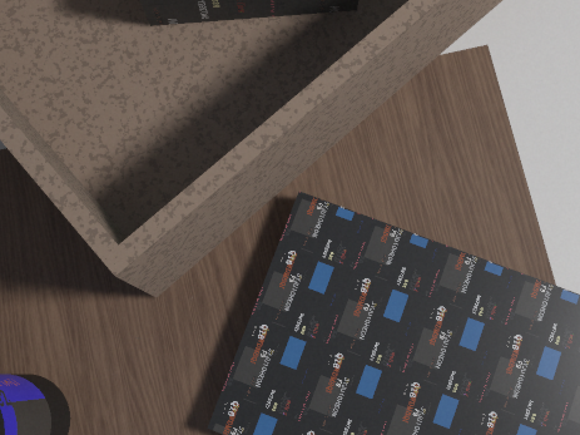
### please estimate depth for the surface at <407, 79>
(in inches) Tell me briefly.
Roughly 21.2 inches.

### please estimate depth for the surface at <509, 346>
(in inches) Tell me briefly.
Roughly 19.3 inches.

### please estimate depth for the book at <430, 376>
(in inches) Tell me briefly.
Roughly 19.1 inches.

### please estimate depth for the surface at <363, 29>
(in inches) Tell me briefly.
Roughly 21.6 inches.

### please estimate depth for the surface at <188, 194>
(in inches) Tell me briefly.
Roughly 16.1 inches.

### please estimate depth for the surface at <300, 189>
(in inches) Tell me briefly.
Roughly 20.9 inches.

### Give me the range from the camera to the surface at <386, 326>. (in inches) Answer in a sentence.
The depth is 19.4 inches.

